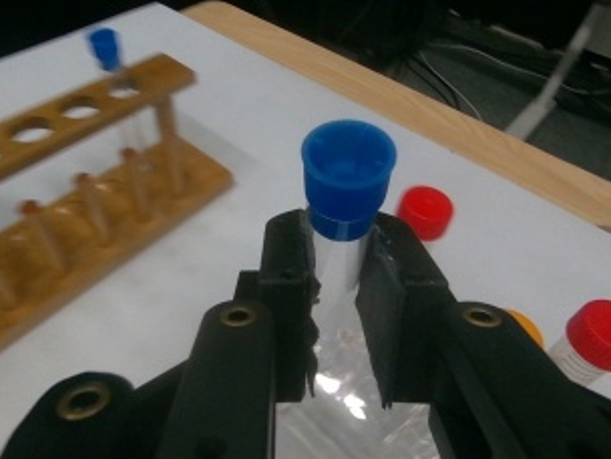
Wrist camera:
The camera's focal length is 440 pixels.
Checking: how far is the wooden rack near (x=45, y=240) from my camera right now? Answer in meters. 0.23 m
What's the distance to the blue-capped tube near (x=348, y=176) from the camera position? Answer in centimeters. 7 cm
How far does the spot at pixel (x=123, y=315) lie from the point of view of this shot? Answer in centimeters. 26 cm
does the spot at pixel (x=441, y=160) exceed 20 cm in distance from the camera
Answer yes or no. yes
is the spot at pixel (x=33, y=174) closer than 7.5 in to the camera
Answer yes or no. no
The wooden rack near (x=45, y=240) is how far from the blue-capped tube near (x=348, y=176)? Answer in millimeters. 216 mm
